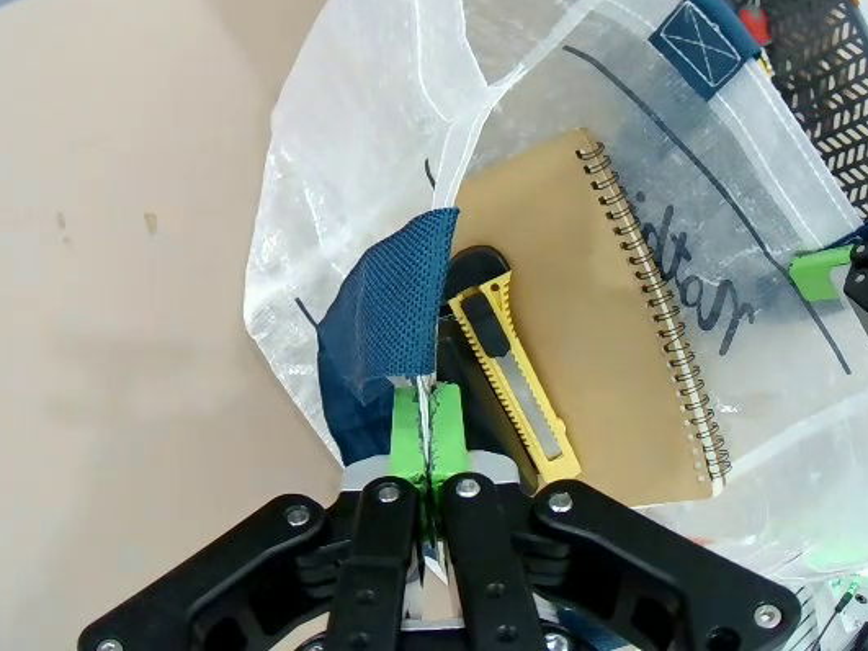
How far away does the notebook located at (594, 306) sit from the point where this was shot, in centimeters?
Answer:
roughly 22.4 cm
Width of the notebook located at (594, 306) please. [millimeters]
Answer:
roughly 62 mm
